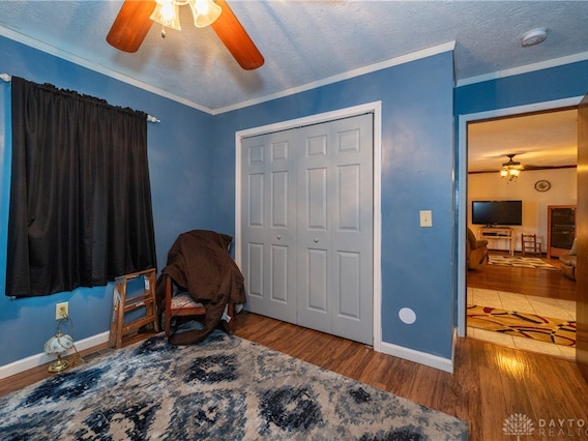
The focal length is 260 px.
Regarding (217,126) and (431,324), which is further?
(217,126)

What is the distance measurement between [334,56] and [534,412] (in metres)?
2.73

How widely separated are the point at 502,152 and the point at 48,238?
290 inches

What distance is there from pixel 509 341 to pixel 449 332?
1.00 m

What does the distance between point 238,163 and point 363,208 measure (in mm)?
1570

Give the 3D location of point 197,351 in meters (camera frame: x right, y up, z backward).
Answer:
(-0.81, -1.08, -2.14)

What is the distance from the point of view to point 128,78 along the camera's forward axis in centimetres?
241

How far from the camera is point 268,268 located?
9.44 feet

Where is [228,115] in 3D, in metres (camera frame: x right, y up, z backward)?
(-0.80, 1.27, -3.13)

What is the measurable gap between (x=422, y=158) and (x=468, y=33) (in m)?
0.87

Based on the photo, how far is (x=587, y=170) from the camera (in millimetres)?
1877

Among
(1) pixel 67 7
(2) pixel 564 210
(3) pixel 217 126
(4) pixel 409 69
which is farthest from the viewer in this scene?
(2) pixel 564 210

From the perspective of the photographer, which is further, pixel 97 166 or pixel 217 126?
pixel 217 126

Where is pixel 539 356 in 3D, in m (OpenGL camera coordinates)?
(2.01, -1.11, -2.20)

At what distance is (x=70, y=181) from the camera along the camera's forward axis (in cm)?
198

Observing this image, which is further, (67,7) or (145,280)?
(145,280)

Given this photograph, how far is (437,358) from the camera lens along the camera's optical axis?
201 centimetres

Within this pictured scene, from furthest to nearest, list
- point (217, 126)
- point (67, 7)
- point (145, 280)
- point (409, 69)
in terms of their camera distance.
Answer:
point (217, 126) → point (145, 280) → point (409, 69) → point (67, 7)

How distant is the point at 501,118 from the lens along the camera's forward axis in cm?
236

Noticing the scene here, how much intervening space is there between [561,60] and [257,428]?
3399 mm

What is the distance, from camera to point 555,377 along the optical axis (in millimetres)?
1929

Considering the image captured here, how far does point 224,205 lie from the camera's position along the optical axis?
10.5 ft

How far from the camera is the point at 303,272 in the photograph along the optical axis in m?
2.64
